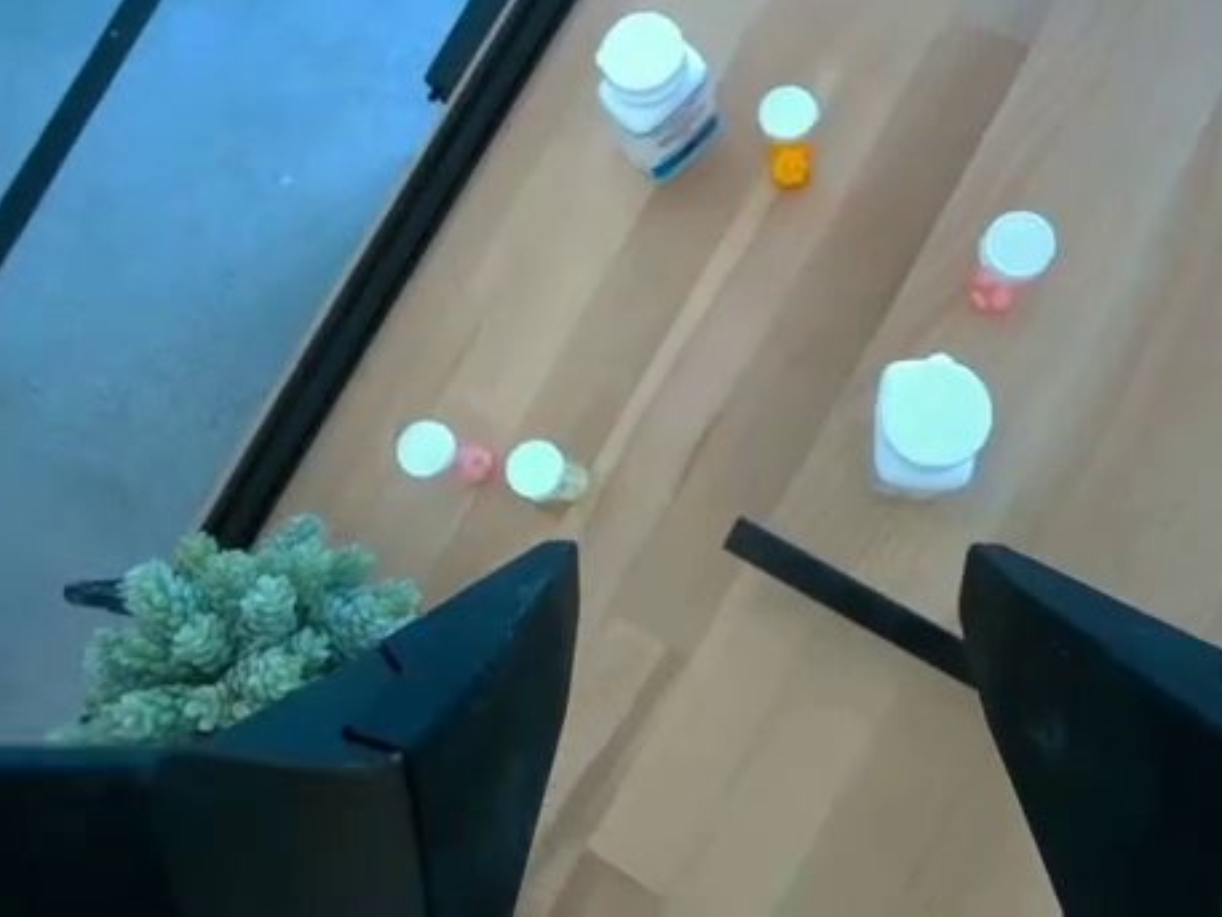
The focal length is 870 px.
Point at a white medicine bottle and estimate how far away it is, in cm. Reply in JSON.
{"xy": [659, 92], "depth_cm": 40.2}
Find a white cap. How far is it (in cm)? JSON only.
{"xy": [1020, 244], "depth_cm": 33.8}
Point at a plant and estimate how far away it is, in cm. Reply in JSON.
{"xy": [252, 618], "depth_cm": 33.6}
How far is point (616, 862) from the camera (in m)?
0.428
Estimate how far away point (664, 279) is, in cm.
46.9
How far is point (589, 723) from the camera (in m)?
0.440
